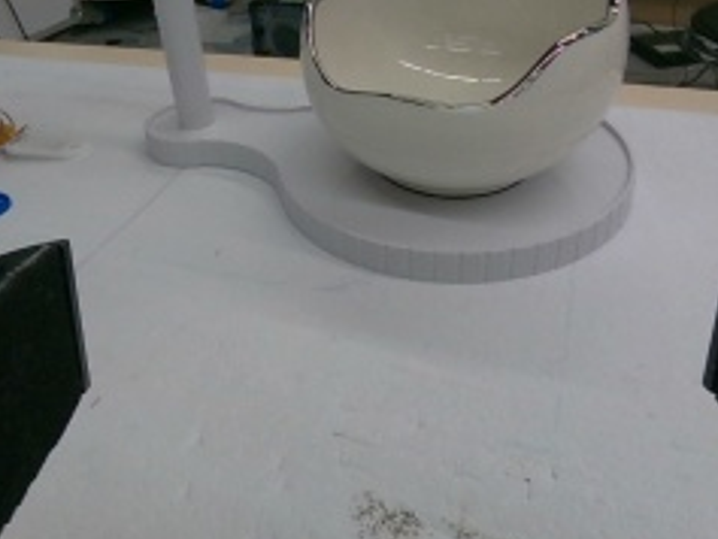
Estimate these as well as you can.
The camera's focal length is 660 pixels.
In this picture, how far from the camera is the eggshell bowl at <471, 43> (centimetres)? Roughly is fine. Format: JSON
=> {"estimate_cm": 31}
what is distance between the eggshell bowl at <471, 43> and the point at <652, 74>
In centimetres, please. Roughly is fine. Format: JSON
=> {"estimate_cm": 176}
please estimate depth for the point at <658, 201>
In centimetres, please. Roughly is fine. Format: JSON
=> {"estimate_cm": 30}
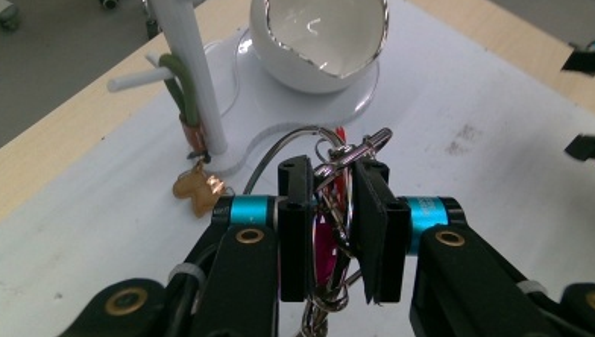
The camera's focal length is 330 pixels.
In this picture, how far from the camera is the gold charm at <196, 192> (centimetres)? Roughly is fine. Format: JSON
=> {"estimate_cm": 30}
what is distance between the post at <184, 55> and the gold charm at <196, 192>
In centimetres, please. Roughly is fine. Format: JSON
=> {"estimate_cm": 14}
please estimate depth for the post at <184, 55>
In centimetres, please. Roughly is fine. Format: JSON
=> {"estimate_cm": 20}
